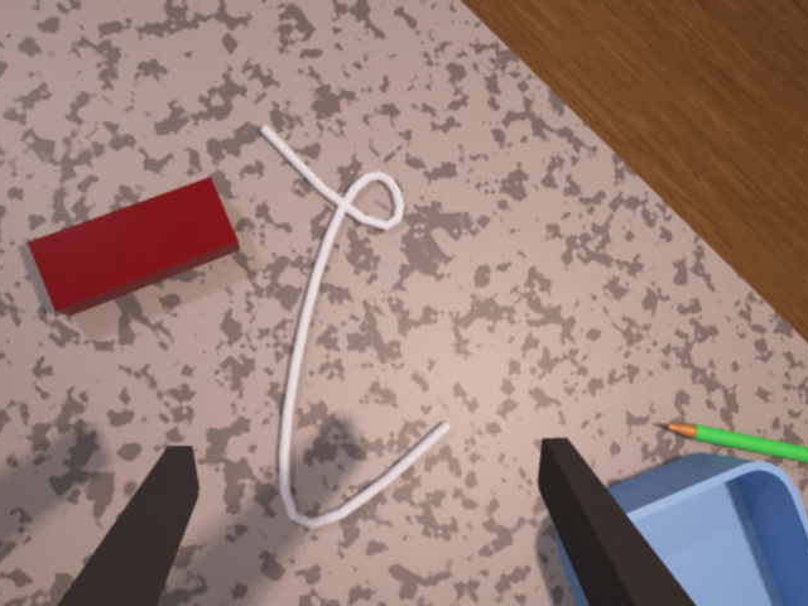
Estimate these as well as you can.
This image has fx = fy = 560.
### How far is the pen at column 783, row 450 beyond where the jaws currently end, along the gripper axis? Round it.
About 0.09 m

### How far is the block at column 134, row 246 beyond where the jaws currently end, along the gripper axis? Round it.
About 0.09 m

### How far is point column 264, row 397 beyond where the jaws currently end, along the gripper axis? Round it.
About 0.08 m

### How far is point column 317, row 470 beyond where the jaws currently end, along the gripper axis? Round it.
About 0.07 m

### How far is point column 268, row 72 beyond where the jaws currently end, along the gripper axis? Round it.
About 0.15 m

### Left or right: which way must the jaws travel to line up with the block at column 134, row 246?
Left

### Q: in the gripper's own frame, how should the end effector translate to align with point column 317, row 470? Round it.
0.02 m to the left and 0.05 m down

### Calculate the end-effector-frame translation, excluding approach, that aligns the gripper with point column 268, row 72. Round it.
0.04 m to the left and 0.10 m up

